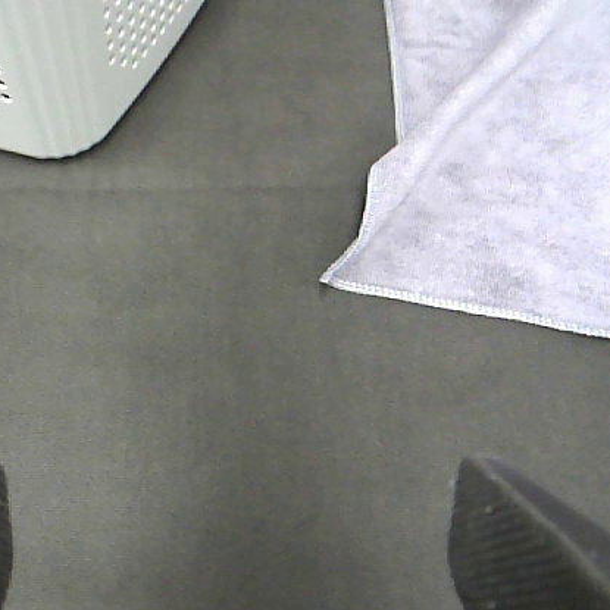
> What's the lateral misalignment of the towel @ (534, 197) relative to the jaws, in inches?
7.2 right
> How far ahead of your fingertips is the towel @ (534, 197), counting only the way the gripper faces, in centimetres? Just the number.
32.3
